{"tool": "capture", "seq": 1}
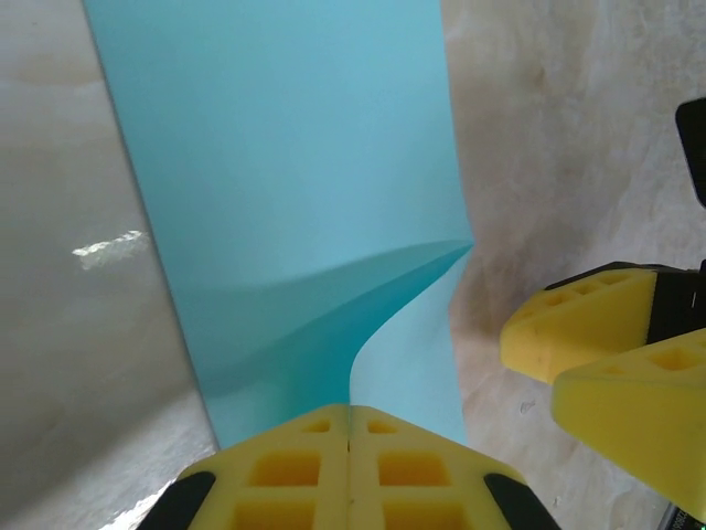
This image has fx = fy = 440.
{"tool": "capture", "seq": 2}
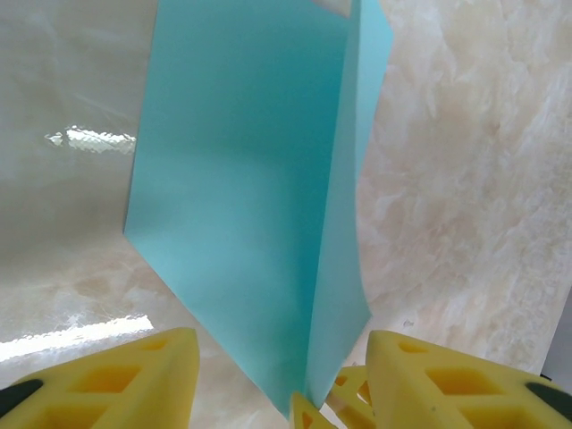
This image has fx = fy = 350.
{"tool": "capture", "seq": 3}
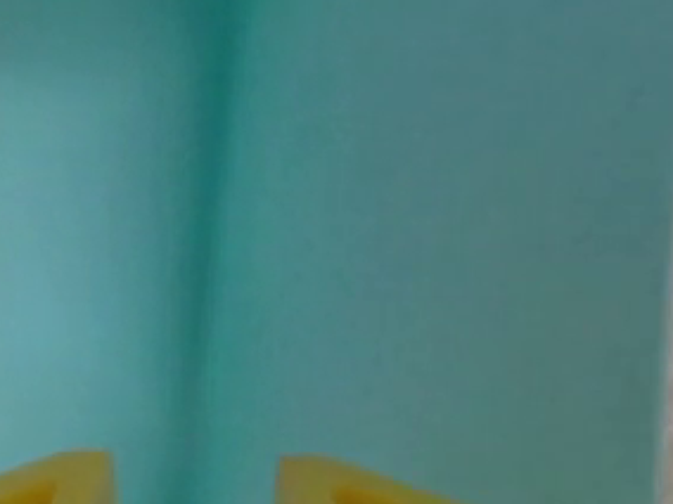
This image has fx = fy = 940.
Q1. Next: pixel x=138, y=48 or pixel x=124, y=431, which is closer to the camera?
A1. Pixel x=138, y=48

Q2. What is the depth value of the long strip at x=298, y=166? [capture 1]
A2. ~119 mm

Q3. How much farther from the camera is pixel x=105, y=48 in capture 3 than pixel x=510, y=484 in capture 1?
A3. 72 mm

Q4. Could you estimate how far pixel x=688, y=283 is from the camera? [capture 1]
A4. ~146 mm

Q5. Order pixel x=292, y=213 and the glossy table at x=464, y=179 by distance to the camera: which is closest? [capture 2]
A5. Pixel x=292, y=213

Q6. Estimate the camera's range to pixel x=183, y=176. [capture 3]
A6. ~155 mm

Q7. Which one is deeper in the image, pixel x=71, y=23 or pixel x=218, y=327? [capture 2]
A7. Pixel x=218, y=327

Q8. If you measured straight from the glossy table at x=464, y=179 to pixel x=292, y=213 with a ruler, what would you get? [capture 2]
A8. ~151 mm

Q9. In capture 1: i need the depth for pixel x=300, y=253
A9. ~122 mm

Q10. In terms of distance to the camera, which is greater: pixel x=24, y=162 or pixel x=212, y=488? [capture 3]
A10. Pixel x=212, y=488

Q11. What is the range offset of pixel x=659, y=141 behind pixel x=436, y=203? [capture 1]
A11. ~147 mm

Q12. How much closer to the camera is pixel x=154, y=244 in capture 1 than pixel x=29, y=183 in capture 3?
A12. 34 mm

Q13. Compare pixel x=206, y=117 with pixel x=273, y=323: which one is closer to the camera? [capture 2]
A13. Pixel x=206, y=117

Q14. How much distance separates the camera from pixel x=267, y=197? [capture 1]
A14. ~114 mm

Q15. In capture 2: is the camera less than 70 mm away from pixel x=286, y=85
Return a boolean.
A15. False

